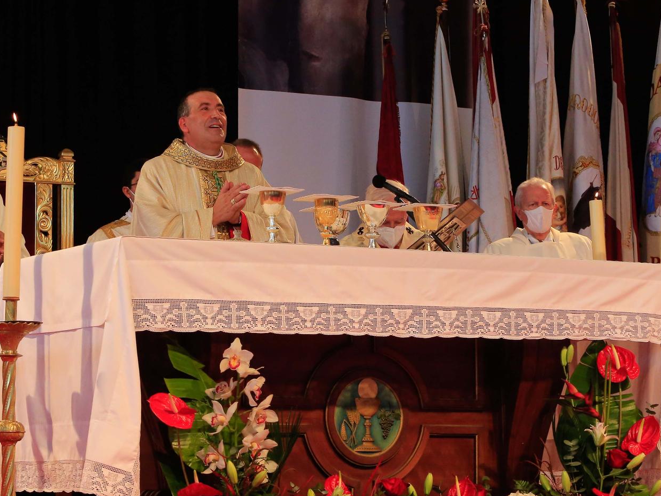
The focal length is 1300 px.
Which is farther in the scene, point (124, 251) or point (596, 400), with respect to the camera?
point (596, 400)

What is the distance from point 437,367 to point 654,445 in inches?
28.9

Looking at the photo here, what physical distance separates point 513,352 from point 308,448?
80 cm

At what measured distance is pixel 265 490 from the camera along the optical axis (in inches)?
147

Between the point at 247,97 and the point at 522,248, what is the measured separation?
227cm

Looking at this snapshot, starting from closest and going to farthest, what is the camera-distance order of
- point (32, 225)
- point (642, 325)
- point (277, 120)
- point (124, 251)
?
point (124, 251), point (642, 325), point (32, 225), point (277, 120)

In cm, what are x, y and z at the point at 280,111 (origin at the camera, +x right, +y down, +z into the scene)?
(-29, -79, 750)

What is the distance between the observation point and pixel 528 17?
8174 mm

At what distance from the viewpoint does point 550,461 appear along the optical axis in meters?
4.48

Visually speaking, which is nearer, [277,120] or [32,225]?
[32,225]

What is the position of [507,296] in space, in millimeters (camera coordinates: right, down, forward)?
(548, 149, 4024)

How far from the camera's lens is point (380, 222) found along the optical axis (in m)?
4.35

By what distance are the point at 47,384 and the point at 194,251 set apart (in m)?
0.74

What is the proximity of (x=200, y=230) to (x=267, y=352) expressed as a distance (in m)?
0.65

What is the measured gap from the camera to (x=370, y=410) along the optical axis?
13.6ft

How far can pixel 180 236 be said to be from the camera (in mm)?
4605

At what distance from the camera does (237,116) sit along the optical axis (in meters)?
7.34

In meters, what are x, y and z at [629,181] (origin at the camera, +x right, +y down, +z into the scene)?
(1.78, -0.40, 7.74)

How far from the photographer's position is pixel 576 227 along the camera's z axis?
7.50m

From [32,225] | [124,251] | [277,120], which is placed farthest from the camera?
[277,120]

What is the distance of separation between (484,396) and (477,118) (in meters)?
3.54

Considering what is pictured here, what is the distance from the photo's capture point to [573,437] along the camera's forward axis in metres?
4.24

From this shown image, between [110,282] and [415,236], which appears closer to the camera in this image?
[110,282]
